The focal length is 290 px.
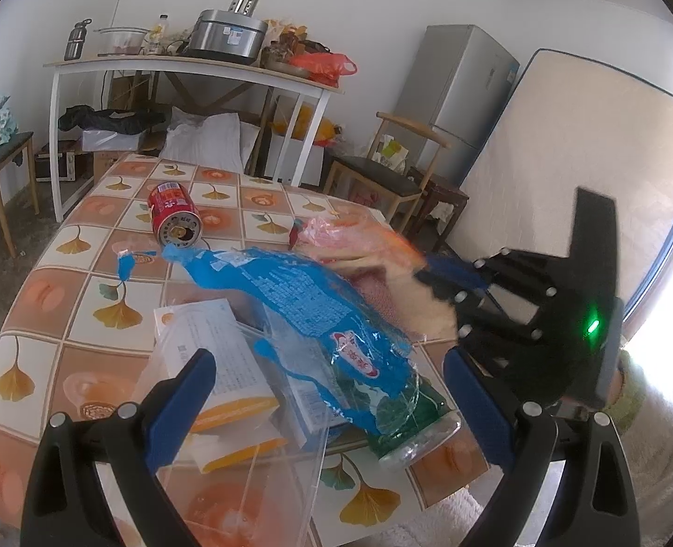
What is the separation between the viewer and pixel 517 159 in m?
1.52

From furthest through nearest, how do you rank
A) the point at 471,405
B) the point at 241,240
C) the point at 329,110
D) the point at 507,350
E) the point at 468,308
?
the point at 329,110 > the point at 241,240 > the point at 468,308 > the point at 507,350 > the point at 471,405

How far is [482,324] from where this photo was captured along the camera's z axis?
0.17m

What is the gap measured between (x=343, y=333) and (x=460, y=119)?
2.12 m

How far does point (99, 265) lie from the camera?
0.24 meters

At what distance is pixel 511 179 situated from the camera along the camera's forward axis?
1.56m

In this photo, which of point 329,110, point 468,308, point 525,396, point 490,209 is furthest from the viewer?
point 329,110

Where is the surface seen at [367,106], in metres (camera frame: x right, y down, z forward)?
(0.266, -1.415, 2.136)

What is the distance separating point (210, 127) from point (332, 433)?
4.886 ft

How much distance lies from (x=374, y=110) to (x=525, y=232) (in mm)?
1582

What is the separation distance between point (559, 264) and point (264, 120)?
1.69 metres

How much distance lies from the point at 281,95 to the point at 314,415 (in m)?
2.32

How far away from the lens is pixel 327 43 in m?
1.70

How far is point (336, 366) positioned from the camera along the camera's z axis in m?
0.16

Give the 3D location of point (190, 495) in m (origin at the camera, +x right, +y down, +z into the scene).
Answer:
(-0.096, 0.149, 0.129)

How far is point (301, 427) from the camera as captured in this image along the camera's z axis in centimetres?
17.9

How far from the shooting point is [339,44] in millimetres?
1717

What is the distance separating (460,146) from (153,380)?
225.7 centimetres

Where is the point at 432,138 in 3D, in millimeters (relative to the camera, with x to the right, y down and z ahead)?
(504, -702, 1318)

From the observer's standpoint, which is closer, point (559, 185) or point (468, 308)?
point (468, 308)

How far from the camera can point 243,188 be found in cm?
52.6

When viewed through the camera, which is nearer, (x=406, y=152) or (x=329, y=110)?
(x=406, y=152)

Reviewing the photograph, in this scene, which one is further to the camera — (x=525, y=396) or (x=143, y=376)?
(x=143, y=376)
